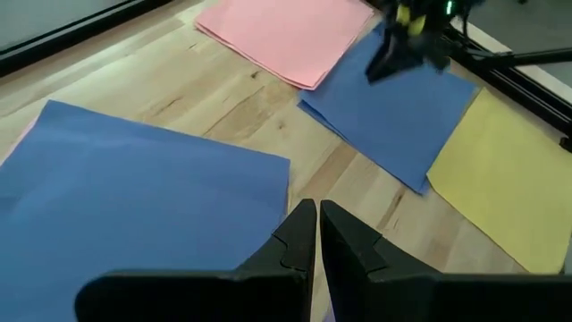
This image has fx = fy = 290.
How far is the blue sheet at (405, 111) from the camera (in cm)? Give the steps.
Real span ≈ 22.6 cm
Edges: (336, 66), (446, 139)
Span in the image = √((446 - 336)² + (139 - 66)²) = 132 px
Distance from the camera = focal length × real span / span in the image = 290 × 22.6 / 132 = 49.7 cm
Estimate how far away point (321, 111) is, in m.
0.455
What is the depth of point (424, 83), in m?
0.548
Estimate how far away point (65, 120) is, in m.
0.349
